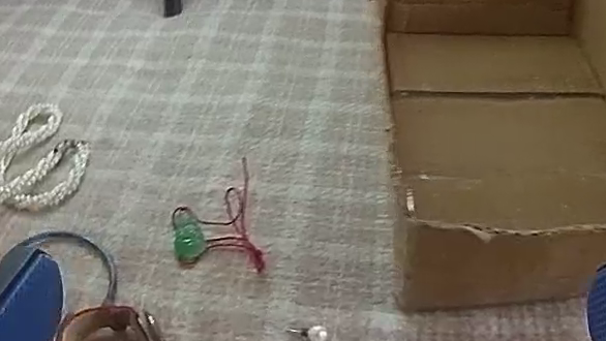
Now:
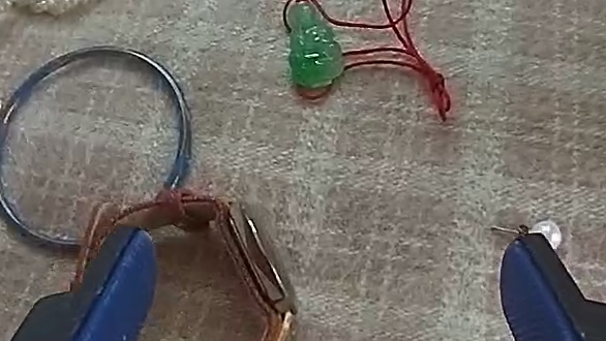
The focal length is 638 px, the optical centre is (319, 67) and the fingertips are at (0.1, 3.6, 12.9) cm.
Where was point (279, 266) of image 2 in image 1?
out of view
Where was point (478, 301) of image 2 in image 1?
out of view
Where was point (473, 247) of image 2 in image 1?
[275, 340]
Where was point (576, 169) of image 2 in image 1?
[339, 300]
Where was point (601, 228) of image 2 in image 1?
[354, 330]
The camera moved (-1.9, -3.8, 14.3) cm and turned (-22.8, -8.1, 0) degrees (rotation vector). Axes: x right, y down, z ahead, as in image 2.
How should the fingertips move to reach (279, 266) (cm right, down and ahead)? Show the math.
In image 1: out of view, so can't triangulate
Depth by eye ≈ 16.5 cm
Right of the camera ≈ -1.1 cm
Down from the camera ≈ 5.3 cm
From the fingertips = (right, down, depth) - fingertips = (-1.1, 5.3, 16.5) - (0.1, 3.6, 12.9) = (-1.2, 1.7, 3.6) cm
Would closing now pinch that exact spot? no
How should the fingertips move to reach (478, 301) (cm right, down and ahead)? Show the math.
In image 1: out of view, so can't triangulate
Depth by eye ≈ 15.3 cm
Right of the camera ≈ 4.1 cm
Down from the camera ≈ 6.0 cm
From the fingertips = (right, down, depth) - fingertips = (4.1, 6.0, 15.3) - (0.1, 3.6, 12.9) = (4.0, 2.4, 2.4) cm
Would closing now pinch that exact spot? no
